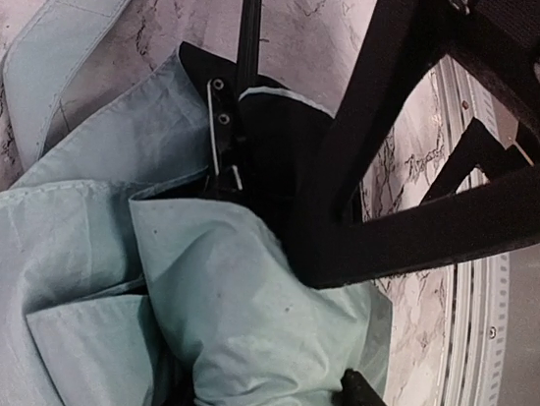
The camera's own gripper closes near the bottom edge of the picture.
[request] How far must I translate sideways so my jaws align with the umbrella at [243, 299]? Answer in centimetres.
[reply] 0.6 centimetres to the left
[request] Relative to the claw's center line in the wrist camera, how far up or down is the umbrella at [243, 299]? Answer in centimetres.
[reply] 4.3 centimetres up
